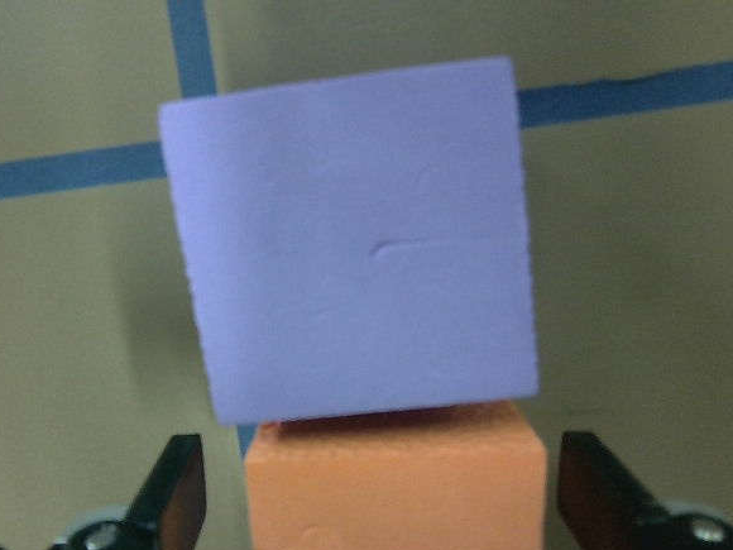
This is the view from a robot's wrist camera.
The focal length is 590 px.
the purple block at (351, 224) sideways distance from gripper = left by 8mm
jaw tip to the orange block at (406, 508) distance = 45mm
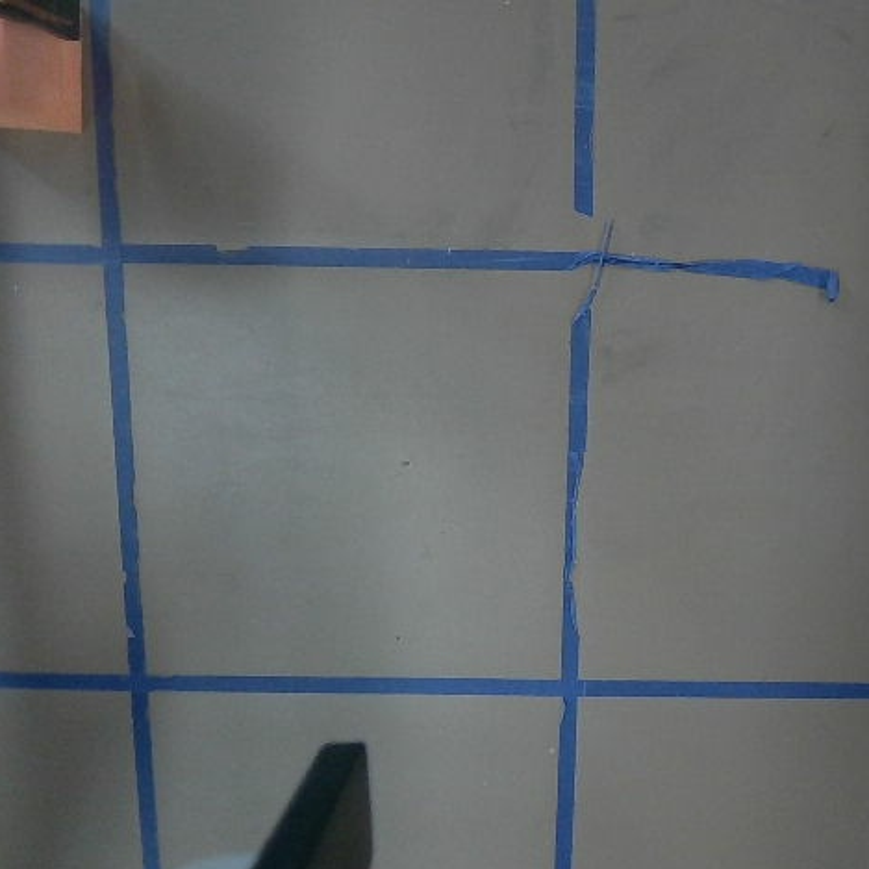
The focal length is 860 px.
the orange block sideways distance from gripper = left by 264mm
